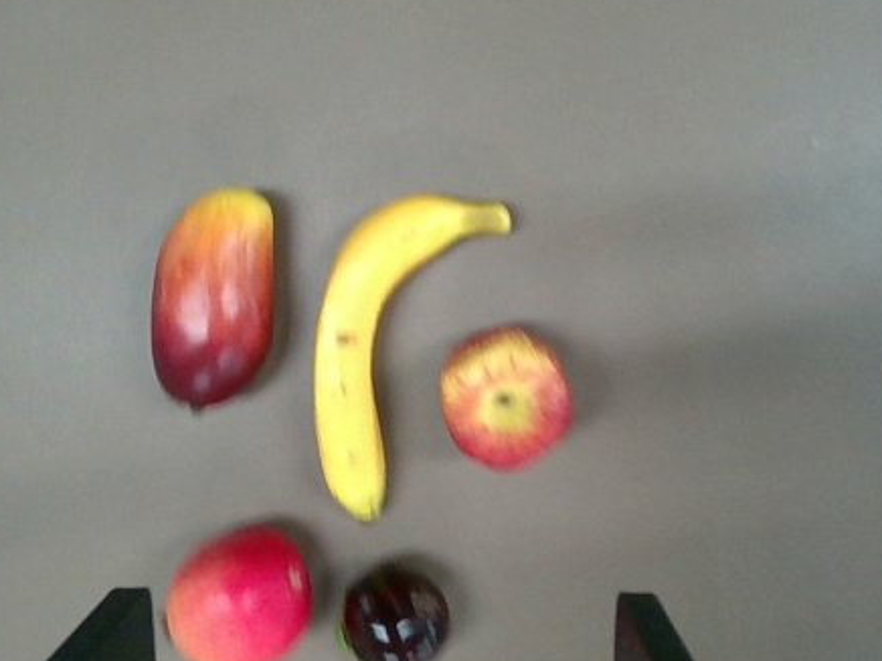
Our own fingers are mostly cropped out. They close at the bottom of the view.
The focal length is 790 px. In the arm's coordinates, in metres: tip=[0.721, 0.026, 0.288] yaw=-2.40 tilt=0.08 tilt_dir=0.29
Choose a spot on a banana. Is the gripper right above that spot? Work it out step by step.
Banana: at (350, 336)
Where the gripper would land: (446, 433)
Gap right in the image ≈ -0.050 m
Gap up in the image ≈ 0.049 m
Image right, in the arm's axes = (cos(yaw), sin(yaw)) = (cos(-2.40), sin(-2.40)) = (-0.737, -0.675)
Image up, in the arm's axes = (-sin(yaw), cos(yaw)) = (0.675, -0.737)
Move = gap right × image right + gap up × image up = -0.050 × (-0.737, -0.675) + 0.049 × (0.675, -0.737) = (0.070, -0.002) m
Target = tip + move = (0.721, 0.026) + (0.070, -0.002) = (0.791, 0.024) m
Distance to move = √(0.070² + (-0.002)²) = 0.070 m
Lined up (within 0.02 m)? 0.070 ≥ 0.02, so no
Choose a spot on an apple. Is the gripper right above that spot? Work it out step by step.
Apple: at (506, 399)
Where the gripper would land: (446, 433)
Gap right in the image ≈ 0.030 m
Gap up in the image ≈ 0.018 m
Image right, in the arm's axes = (cos(yaw), sin(yaw)) = (cos(-2.40), sin(-2.40)) = (-0.737, -0.675)
Image up, in the arm's axes = (-sin(yaw), cos(yaw)) = (0.675, -0.737)
Move = gap right × image right + gap up × image up = 0.030 × (-0.737, -0.675) + 0.018 × (0.675, -0.737) = (-0.010, -0.034) m
Target = tip + move = (0.721, 0.026) + (-0.010, -0.034) = (0.711, -0.008) m
Distance to move = √((-0.010)² + (-0.034)²) = 0.035 m
Lined up (within 0.02 m)? 0.035 ≥ 0.02, so no
